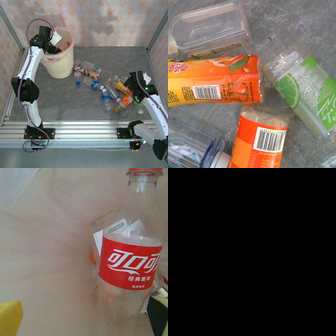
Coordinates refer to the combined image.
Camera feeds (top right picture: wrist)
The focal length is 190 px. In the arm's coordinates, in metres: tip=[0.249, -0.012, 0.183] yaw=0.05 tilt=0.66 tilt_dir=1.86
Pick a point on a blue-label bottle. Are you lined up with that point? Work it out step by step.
Blue-label bottle: pixel (179, 149)
Going straight down, the gripper lands at: (262, 112)
Error right in the picture ≈ -0.101 m
Error up in the picture ≈ -0.046 m
Picture right, in the arm's axes = (cos(yaw), sin(yaw)) = (cos(0.05), sin(0.05)) = (0.999, 0.050)
Picture up, in the arm's axes = (-sin(yaw), cos(yaw)) = (-0.050, 0.999)
Move = error right × picture right + error up × picture up = -0.101 × (0.999, 0.050) + (-0.046) × (-0.050, 0.999) = (-0.099, -0.051) m
New position = tip + move = (0.249, -0.012) + (-0.099, -0.051) = (0.150, -0.063) m
Length of the move = √((-0.099)² + (-0.051)²) = 0.111 m
Lined up (within 0.02 m)? 0.111 ≥ 0.02, so no
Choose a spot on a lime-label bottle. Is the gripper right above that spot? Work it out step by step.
Lime-label bottle: pixel (315, 96)
Going straight down, the gripper lands at: (262, 112)
Error right in the picture ≈ 0.057 m
Error up in the picture ≈ 0.017 m
Picture right, in the arm's axes = (cos(yaw), sin(yaw)) = (cos(0.05), sin(0.05)) = (0.999, 0.050)
Picture up, in the arm's axes = (-sin(yaw), cos(yaw)) = (-0.050, 0.999)
Move = error right × picture right + error up × picture up = 0.057 × (0.999, 0.050) + 0.017 × (-0.050, 0.999) = (0.056, 0.020) m
New position = tip + move = (0.249, -0.012) + (0.056, 0.020) = (0.305, 0.008) m
Length of the move = √(0.056² + 0.020²) = 0.059 m
Lined up (within 0.02 m)? 0.059 ≥ 0.02, so no
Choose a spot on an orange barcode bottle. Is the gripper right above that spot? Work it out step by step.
Orange barcode bottle: pixel (261, 149)
Going straight down, the gripper lands at: (262, 112)
Error right in the picture ≈ -0.002 m
Error up in the picture ≈ -0.037 m
Picture right, in the arm's axes = (cos(yaw), sin(yaw)) = (cos(0.05), sin(0.05)) = (0.999, 0.050)
Picture up, in the arm's axes = (-sin(yaw), cos(yaw)) = (-0.050, 0.999)
Move = error right × picture right + error up × picture up = -0.002 × (0.999, 0.050) + (-0.037) × (-0.050, 0.999) = (0.000, -0.037) m
New position = tip + move = (0.249, -0.012) + (0.000, -0.037) = (0.249, -0.049) m
Length of the move = √(0.000² + (-0.037)²) = 0.037 m
Lined up (within 0.02 m)? 0.037 ≥ 0.02, so no
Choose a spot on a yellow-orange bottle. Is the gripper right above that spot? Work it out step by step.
Yellow-orange bottle: pixel (208, 87)
Going straight down, the gripper lands at: (262, 112)
Error right in the picture ≈ -0.062 m
Error up in the picture ≈ 0.027 m
Picture right, in the arm's axes = (cos(yaw), sin(yaw)) = (cos(0.05), sin(0.05)) = (0.999, 0.050)
Picture up, in the arm's axes = (-sin(yaw), cos(yaw)) = (-0.050, 0.999)
Move = error right × picture right + error up × picture up = -0.062 × (0.999, 0.050) + 0.027 × (-0.050, 0.999) = (-0.063, 0.024) m
New position = tip + move = (0.249, -0.012) + (-0.063, 0.024) = (0.186, 0.012) m
Length of the move = √((-0.063)² + 0.024²) = 0.067 m
Lined up (within 0.02 m)? 0.067 ≥ 0.02, so no
